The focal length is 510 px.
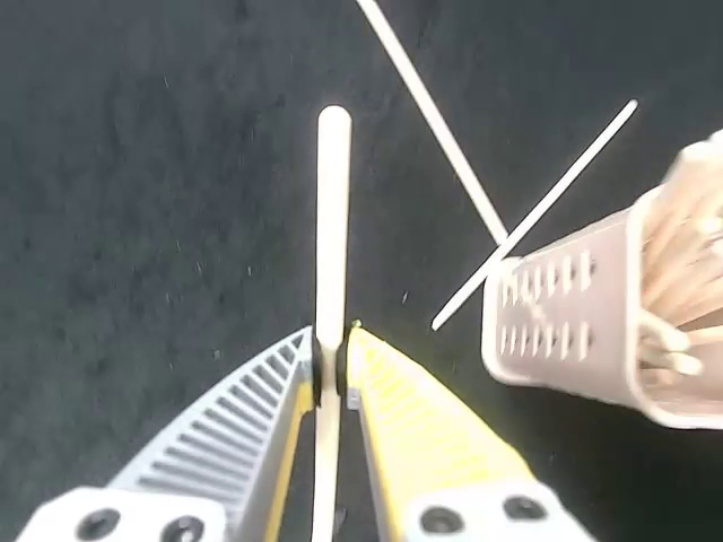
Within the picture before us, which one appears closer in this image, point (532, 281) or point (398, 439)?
point (398, 439)

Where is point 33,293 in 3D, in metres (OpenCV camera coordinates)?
(-0.191, 0.017, 0.312)

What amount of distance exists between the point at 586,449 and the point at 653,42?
26.7cm

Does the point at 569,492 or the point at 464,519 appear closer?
the point at 464,519

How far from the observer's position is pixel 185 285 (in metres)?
0.313

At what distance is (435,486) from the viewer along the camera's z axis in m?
0.081

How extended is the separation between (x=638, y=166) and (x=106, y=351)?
0.351 m

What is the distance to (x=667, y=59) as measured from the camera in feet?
1.114

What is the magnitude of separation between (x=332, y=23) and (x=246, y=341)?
21.0 cm

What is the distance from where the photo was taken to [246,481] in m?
0.082

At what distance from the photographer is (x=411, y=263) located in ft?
1.049

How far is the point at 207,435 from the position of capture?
92mm

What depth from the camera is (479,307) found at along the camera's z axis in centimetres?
31.8

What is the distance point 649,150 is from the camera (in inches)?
13.10

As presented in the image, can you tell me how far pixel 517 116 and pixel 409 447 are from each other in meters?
0.289

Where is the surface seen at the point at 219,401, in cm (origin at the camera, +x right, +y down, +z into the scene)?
(-2.6, 2.7, 10.3)

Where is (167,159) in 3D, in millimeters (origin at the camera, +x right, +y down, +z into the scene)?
(-113, -65, 321)

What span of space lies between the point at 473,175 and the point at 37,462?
1.028ft

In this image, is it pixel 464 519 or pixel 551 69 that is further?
pixel 551 69

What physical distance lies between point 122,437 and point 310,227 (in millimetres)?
166

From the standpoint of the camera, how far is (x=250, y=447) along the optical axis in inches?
3.54
